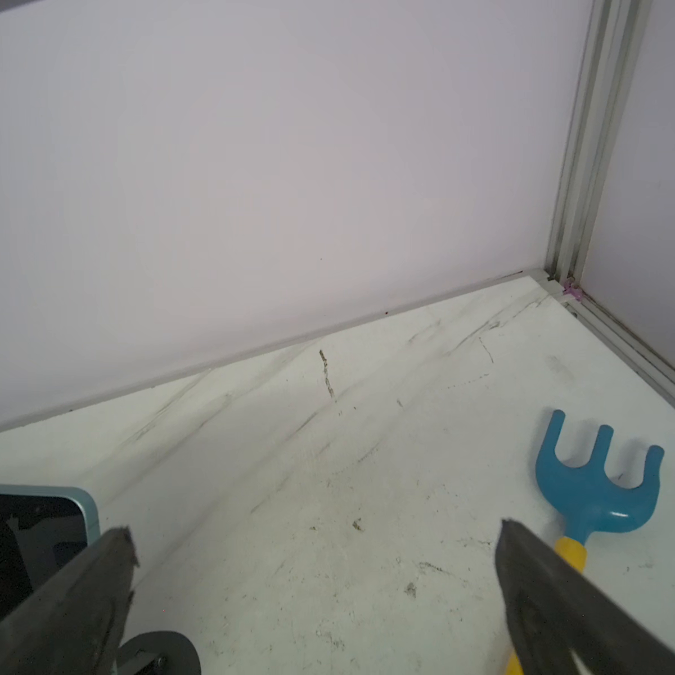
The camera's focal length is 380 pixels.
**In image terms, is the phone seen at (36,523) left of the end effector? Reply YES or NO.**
YES

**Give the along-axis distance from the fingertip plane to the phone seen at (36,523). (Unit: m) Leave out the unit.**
0.061

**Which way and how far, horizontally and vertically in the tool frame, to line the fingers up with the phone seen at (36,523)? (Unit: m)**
left by 0.133, down by 0.073

